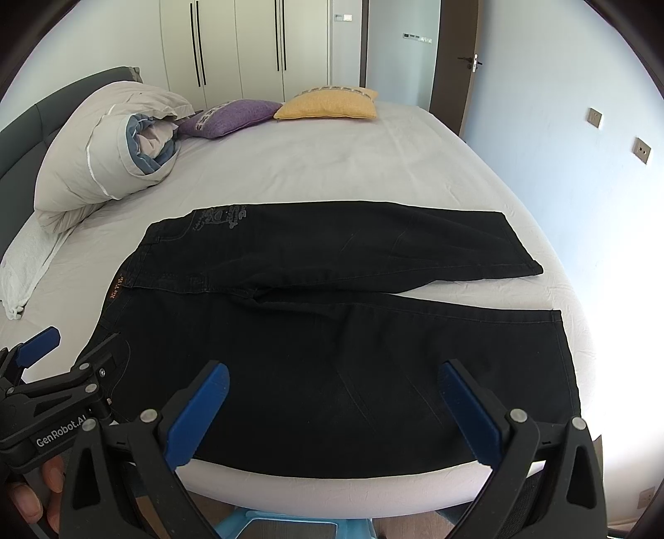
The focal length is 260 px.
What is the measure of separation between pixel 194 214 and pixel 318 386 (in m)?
0.418

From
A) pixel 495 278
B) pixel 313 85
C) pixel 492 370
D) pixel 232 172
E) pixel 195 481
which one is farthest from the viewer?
pixel 313 85

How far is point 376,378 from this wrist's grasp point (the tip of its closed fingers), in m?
0.157

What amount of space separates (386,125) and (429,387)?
98.7 centimetres

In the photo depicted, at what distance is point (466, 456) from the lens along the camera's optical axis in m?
0.197

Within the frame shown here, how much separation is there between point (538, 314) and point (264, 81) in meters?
2.643

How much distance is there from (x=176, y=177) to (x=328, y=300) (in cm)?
68.9

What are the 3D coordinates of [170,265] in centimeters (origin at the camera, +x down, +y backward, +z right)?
(-3.7, -37.5, -28.2)

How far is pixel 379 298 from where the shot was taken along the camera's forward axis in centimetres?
32.8

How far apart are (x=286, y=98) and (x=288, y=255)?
2376 mm

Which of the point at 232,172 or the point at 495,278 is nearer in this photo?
the point at 495,278

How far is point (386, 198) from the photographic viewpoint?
1.650 ft

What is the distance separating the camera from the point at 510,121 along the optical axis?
1.248 meters

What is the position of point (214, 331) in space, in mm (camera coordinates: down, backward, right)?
(59, -306, -157)

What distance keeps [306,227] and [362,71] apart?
114.53 inches

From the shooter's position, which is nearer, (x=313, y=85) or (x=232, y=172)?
(x=232, y=172)

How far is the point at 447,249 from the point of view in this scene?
1.222 ft

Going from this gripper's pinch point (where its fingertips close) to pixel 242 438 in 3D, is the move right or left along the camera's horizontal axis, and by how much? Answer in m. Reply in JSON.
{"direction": "left", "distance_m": 0.097}

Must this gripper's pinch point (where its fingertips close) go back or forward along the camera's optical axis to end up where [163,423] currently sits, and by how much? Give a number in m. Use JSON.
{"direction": "back", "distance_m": 0.067}

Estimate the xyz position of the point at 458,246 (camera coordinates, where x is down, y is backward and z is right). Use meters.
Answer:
(-0.066, -0.379, 0.205)

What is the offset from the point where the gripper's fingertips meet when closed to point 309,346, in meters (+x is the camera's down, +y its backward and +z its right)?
(0.034, -0.164, -0.029)

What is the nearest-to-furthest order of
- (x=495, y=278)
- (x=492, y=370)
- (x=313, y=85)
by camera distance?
(x=492, y=370), (x=495, y=278), (x=313, y=85)

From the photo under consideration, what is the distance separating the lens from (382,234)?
39.9cm

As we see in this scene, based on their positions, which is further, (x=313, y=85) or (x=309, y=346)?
(x=313, y=85)

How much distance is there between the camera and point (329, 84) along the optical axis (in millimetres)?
1843

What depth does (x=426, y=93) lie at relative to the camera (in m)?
2.816

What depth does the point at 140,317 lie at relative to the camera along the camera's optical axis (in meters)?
0.312
